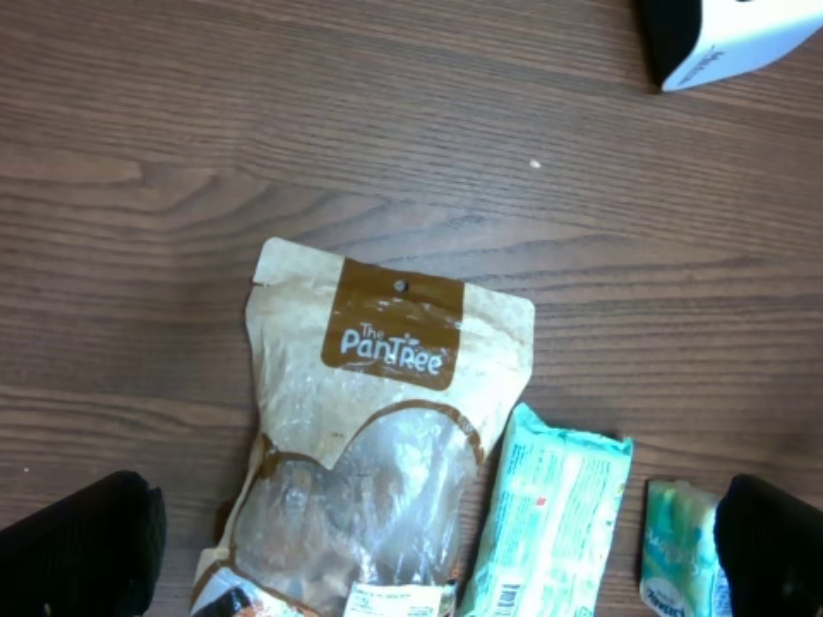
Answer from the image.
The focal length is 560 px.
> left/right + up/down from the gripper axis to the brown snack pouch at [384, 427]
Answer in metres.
Left 0.019 m / down 0.106 m.
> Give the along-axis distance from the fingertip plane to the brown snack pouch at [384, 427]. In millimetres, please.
157 mm.
